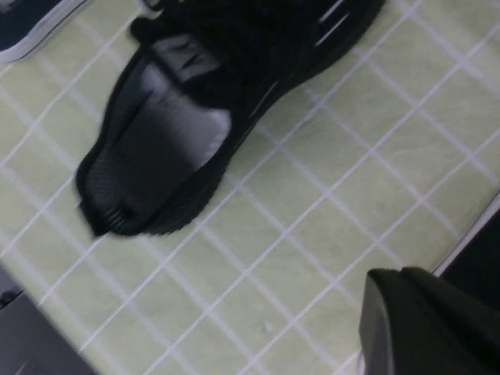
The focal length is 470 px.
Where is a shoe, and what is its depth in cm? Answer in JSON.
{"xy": [229, 51], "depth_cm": 25.1}
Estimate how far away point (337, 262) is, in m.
0.335
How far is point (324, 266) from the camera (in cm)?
33.6
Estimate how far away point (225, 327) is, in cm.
34.9
